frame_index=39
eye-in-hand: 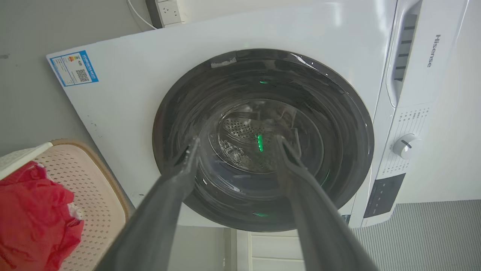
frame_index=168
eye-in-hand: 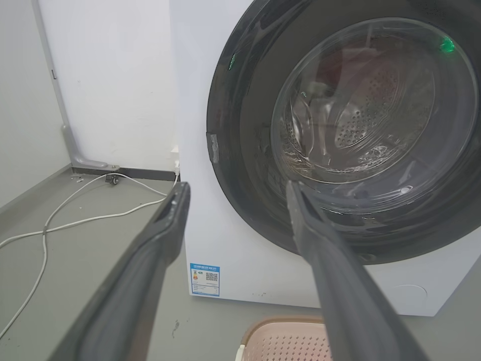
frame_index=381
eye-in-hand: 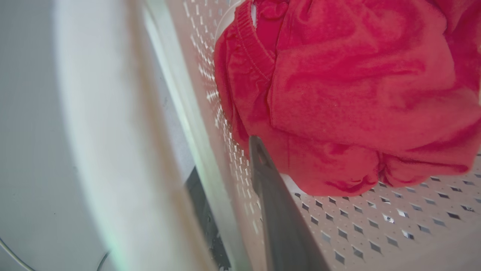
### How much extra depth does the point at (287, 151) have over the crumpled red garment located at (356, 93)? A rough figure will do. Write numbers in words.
Twenty-five millimetres

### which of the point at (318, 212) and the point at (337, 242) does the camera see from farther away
The point at (318, 212)

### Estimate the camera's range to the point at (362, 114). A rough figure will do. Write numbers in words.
One hundred thirty-two millimetres

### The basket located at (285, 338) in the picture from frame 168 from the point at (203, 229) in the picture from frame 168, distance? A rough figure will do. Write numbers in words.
Two hundred seventy-three millimetres

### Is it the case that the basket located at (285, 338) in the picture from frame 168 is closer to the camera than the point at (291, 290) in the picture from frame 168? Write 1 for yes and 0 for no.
1

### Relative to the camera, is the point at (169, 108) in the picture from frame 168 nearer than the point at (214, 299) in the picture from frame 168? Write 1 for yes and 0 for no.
0

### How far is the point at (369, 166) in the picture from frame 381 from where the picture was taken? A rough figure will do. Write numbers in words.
One hundred forty-nine millimetres

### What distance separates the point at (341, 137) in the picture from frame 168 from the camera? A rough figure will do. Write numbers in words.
Four hundred forty millimetres

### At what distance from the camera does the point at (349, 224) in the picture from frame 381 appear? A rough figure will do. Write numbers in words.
One hundred forty-seven millimetres

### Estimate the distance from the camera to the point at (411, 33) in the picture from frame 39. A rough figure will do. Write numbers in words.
Three hundred four millimetres

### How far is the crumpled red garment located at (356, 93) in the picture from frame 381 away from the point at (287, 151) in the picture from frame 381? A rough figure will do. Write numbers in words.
Sixty-eight millimetres

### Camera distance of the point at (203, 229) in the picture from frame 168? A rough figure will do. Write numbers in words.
Five hundred twenty-two millimetres

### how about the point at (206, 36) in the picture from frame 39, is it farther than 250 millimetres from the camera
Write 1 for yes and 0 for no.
1

